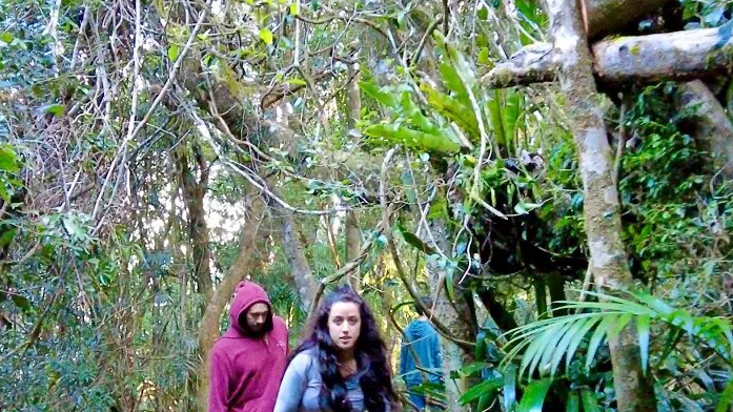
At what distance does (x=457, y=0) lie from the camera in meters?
5.15

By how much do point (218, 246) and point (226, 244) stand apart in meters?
0.11

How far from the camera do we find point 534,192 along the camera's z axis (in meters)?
4.09

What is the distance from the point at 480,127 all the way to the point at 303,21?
268 cm

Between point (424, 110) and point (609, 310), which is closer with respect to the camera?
point (609, 310)

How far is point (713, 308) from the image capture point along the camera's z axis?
3309 mm

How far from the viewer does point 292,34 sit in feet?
22.5

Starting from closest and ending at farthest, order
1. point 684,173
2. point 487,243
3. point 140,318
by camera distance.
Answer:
1. point 684,173
2. point 487,243
3. point 140,318

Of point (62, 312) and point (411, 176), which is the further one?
point (62, 312)

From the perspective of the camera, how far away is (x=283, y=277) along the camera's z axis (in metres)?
9.76

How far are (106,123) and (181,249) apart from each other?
2180 millimetres

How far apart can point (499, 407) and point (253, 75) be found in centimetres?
446

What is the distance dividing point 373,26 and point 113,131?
7.77ft

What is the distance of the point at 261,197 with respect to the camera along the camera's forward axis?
802 centimetres

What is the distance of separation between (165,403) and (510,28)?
4.84 m

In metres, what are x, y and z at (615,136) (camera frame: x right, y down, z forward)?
(1.12, -0.31, 3.87)

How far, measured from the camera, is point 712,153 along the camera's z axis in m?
3.64

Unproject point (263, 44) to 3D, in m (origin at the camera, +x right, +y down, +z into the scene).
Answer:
(-0.84, -1.31, 7.03)

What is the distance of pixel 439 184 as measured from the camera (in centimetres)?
454

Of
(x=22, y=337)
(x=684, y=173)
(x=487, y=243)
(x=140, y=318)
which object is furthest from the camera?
(x=140, y=318)

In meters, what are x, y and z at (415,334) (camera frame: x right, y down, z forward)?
(0.43, 1.13, 7.38)

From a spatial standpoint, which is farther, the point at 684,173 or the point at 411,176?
the point at 411,176

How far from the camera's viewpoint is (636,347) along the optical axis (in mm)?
2640
